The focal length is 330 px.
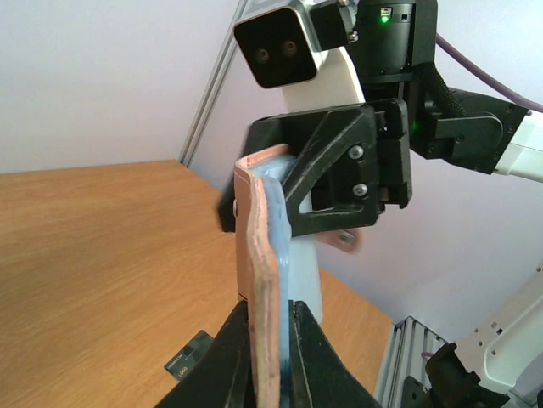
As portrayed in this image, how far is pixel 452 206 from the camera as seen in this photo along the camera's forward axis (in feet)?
2.311

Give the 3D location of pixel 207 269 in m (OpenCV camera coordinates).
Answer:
(-0.111, 0.122, 0.602)

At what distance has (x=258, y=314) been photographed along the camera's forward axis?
0.070m

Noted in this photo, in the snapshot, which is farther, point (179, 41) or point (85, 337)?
point (179, 41)

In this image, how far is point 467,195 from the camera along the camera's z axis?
2.262 ft

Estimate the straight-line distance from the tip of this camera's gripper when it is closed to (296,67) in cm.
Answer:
14.0

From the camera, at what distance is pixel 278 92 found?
83.1 cm

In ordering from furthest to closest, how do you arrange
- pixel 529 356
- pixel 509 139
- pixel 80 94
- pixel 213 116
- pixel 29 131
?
pixel 213 116, pixel 80 94, pixel 29 131, pixel 529 356, pixel 509 139

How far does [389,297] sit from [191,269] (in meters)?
0.488

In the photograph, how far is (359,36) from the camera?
0.227 metres

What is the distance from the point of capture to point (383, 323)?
714mm

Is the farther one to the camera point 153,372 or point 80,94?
point 80,94

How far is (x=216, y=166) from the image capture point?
0.947m

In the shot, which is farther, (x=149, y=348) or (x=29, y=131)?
(x=29, y=131)

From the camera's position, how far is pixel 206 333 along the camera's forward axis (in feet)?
1.569

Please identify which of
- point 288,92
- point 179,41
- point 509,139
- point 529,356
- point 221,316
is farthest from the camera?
point 179,41

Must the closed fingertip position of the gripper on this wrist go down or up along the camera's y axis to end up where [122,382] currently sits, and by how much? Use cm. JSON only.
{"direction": "down", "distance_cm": 16.9}

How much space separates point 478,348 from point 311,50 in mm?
438

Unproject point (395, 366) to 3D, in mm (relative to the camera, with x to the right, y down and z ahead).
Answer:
(237, 308, 616)

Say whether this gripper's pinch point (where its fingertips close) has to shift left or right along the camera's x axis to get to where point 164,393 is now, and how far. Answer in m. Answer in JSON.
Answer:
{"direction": "left", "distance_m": 0.121}

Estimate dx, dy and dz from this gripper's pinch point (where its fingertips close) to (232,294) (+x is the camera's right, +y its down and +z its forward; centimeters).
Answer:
(-6.4, 12.7, 47.8)

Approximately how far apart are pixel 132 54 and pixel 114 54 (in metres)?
0.041

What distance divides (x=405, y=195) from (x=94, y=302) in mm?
420

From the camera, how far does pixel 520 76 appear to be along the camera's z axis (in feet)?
1.996

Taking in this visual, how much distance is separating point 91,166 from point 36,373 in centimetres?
48.0

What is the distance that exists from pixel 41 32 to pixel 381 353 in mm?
790

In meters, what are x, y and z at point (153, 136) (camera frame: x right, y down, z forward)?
(-0.291, -0.163, 0.832)
